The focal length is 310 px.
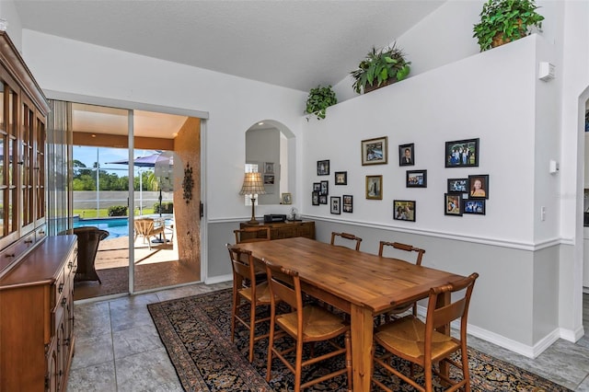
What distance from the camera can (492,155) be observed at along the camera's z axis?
2783 mm

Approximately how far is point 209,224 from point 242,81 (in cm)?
213

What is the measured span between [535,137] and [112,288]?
473 cm

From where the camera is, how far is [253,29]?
3.60 m

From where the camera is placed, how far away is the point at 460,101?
300 cm

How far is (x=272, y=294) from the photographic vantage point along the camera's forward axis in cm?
215

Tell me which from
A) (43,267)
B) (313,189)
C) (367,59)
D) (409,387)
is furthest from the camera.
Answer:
(313,189)

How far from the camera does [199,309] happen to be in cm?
342

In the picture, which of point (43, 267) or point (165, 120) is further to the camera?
point (165, 120)

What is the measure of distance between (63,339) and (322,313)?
164 cm

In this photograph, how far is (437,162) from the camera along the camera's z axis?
3.21 m

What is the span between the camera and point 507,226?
107 inches

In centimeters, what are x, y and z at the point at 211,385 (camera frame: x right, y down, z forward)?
(-56, 128, 212)

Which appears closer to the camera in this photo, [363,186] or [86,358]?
[86,358]

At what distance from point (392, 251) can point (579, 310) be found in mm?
1709

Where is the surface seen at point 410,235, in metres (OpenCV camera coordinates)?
(1.30, 0.44, 3.51)

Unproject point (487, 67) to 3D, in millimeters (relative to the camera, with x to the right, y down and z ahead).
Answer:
(1714, -1142, 2797)

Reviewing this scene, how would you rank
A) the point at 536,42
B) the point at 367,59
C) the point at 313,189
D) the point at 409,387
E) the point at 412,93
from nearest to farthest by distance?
the point at 409,387
the point at 536,42
the point at 412,93
the point at 367,59
the point at 313,189

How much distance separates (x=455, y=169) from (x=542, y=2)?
5.54 feet

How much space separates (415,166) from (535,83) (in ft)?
4.05

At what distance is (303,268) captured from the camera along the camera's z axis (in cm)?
227

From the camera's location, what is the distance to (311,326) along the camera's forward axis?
6.70ft
